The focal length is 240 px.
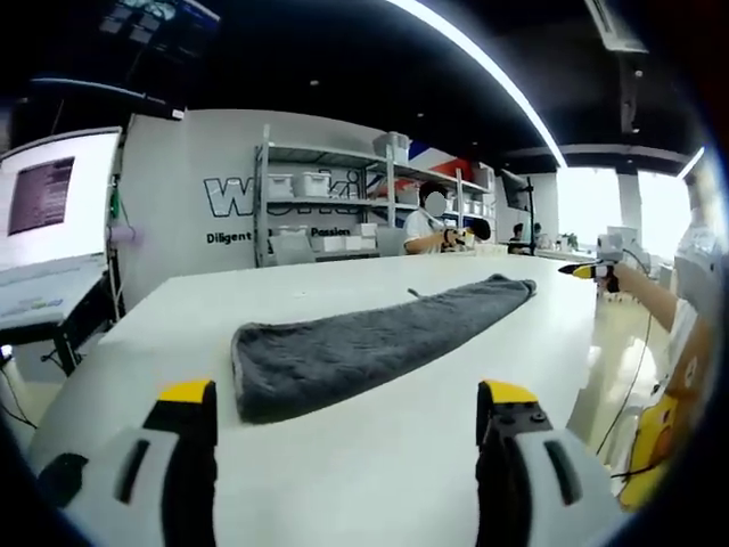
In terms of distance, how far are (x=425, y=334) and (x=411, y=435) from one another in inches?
5.99

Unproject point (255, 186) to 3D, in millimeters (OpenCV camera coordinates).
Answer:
(-1139, -986, 2348)

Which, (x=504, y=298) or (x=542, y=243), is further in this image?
(x=542, y=243)

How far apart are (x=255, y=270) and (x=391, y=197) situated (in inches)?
87.09

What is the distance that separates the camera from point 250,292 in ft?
2.164

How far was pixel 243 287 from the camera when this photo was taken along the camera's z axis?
2.382 ft

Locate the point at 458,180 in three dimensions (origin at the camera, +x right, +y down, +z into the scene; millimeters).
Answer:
(1686, -1606, 3581)

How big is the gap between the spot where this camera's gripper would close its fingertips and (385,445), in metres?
0.094

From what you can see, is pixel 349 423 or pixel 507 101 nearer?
pixel 349 423

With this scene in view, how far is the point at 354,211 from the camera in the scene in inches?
120.64

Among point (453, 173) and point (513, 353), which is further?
point (453, 173)

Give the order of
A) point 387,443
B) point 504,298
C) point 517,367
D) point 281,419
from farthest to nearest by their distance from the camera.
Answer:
1. point 504,298
2. point 517,367
3. point 281,419
4. point 387,443

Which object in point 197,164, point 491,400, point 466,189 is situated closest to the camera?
point 491,400

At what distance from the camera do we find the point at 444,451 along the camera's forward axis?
0.141 meters

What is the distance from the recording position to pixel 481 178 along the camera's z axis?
4405mm

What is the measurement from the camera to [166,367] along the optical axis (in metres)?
0.234

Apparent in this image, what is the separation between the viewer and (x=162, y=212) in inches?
69.69

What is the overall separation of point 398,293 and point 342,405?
0.441 meters

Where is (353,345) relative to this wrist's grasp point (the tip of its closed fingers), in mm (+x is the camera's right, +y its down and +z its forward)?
(-4, 34, 157)

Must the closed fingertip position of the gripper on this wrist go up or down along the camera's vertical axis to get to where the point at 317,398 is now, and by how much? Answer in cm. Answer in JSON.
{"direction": "down", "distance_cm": 6.3}

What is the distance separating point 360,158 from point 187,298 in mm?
2572

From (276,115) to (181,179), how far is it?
54.47 inches

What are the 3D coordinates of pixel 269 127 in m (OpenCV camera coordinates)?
(-1.004, -1.667, 2.183)

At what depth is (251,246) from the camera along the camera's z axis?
2.404 m

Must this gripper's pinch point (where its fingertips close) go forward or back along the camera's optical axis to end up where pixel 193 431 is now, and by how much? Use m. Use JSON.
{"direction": "back", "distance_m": 0.068}

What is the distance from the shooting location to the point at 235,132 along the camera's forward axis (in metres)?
2.112

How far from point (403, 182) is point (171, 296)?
11.863 feet
